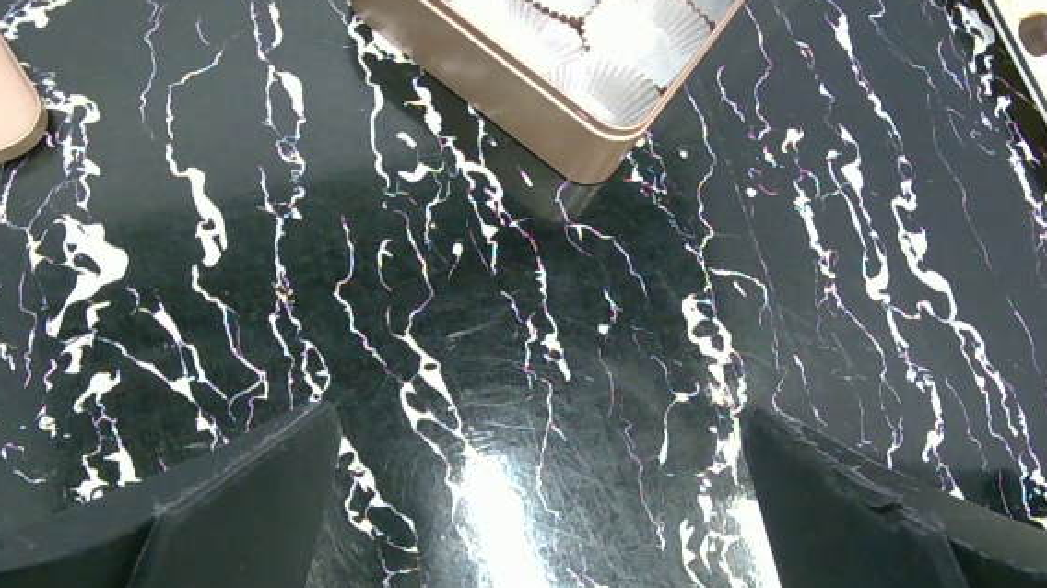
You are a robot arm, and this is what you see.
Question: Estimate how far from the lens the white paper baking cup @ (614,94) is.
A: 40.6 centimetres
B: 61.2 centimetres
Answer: A: 40.6 centimetres

